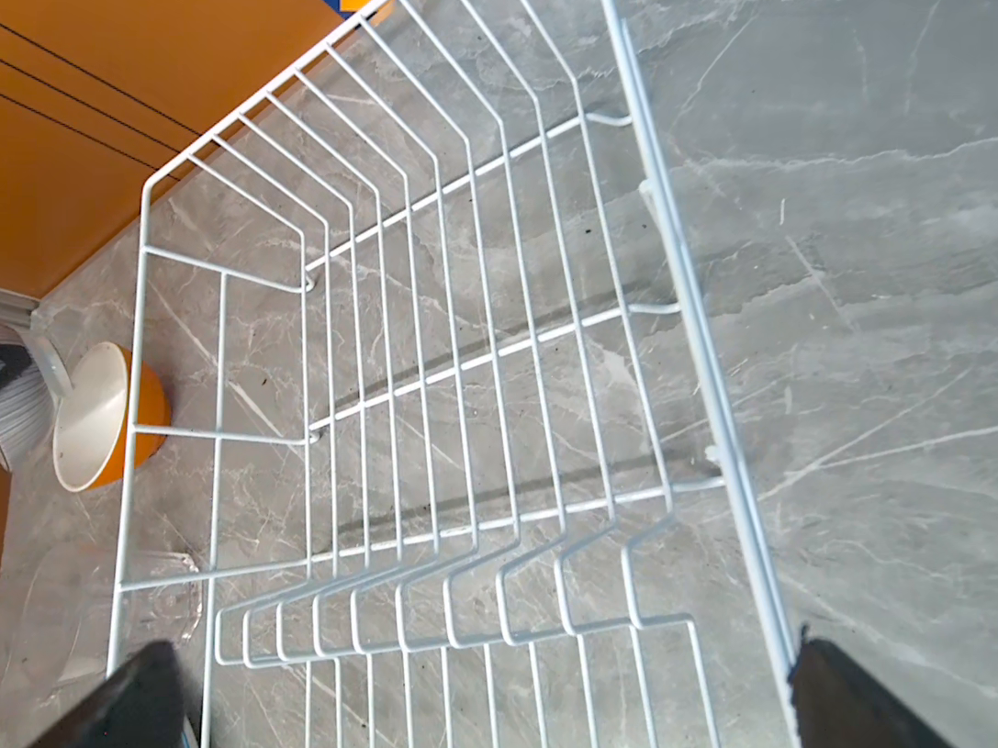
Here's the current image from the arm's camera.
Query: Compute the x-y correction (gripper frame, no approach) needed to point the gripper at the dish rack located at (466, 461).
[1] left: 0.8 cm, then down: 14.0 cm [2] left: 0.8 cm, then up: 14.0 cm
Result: [1]
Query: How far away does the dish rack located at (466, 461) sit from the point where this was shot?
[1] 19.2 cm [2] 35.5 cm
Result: [2]
